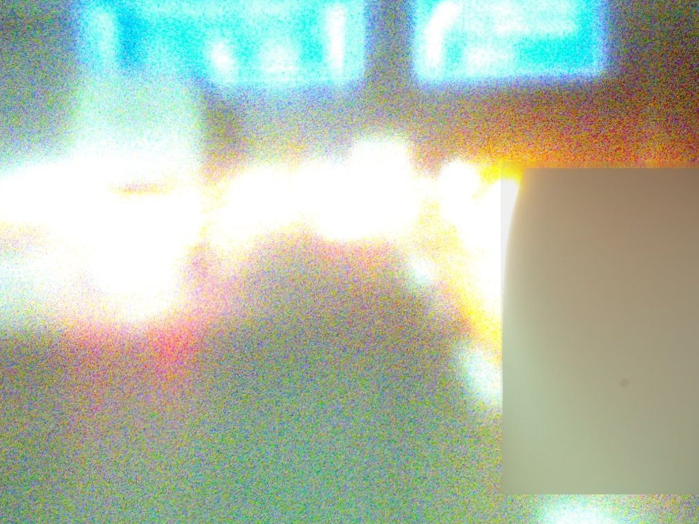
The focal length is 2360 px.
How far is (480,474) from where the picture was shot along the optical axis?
1290 cm

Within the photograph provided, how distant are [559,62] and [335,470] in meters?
65.2

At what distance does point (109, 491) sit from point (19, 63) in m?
65.8

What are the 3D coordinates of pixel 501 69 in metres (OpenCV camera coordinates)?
(4.97, -6.28, 77.16)

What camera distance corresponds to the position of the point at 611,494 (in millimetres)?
11942

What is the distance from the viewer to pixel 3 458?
1354cm

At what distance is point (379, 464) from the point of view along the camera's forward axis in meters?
13.5

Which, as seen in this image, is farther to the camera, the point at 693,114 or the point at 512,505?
the point at 693,114

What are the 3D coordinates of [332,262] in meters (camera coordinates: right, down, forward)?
(-0.55, 0.02, 77.60)

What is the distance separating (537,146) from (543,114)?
1075 mm

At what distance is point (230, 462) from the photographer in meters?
13.5

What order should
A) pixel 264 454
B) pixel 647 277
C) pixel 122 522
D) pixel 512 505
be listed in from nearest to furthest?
pixel 122 522
pixel 512 505
pixel 264 454
pixel 647 277

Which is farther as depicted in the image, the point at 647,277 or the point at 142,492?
the point at 647,277

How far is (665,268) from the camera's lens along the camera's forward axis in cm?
3051

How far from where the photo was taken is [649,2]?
76.8 meters

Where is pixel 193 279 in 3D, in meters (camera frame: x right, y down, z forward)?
(-2.18, 0.24, 33.07)

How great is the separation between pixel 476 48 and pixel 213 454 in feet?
211

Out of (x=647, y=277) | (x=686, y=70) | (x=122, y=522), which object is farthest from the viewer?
(x=686, y=70)

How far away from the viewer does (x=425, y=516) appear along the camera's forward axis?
11130mm

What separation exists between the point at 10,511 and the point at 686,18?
67331 mm

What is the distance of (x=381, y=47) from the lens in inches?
3038

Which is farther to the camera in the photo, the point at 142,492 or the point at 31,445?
the point at 31,445

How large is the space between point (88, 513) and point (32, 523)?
0.28 m
